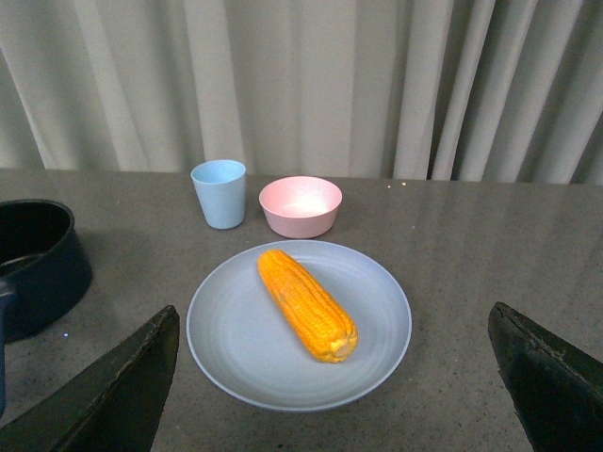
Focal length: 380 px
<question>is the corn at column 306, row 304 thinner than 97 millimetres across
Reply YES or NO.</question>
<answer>YES.</answer>
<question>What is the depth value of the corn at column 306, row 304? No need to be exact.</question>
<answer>About 359 millimetres.</answer>
